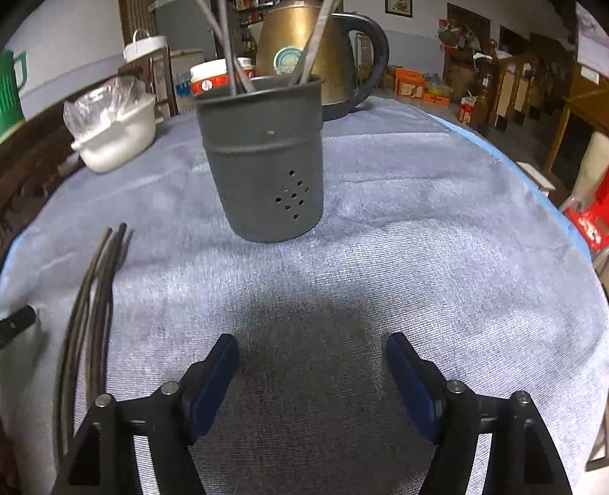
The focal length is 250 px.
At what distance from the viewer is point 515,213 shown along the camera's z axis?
0.612 ft

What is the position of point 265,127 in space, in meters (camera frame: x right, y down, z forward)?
(-0.019, -0.059, 0.113)

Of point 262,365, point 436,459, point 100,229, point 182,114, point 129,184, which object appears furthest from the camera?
point 182,114

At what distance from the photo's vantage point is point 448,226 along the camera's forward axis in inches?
6.64

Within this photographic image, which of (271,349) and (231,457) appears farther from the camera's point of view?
(271,349)

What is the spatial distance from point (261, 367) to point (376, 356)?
0.057m

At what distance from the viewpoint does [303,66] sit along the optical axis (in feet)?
0.435

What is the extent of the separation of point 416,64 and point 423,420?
476.0 centimetres

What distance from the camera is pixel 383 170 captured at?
23.6 cm

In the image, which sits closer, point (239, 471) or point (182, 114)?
point (239, 471)

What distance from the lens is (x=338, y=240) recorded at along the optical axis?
0.162 m

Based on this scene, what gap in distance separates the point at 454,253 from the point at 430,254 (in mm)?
20

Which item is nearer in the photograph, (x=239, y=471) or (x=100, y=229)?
(x=239, y=471)

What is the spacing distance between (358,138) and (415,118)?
172mm

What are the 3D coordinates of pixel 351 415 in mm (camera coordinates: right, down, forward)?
(21, 75, 94)

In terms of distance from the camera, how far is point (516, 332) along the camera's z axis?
0.110m

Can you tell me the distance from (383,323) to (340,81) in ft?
1.147

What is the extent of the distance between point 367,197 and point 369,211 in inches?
0.75

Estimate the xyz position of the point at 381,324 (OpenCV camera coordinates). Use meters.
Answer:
(0.041, 0.040, 0.125)

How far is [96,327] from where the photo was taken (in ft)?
0.396

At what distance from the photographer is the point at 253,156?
0.125 meters

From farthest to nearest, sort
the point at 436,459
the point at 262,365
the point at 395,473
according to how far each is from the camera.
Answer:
the point at 262,365, the point at 395,473, the point at 436,459

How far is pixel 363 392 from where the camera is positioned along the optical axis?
10.1cm
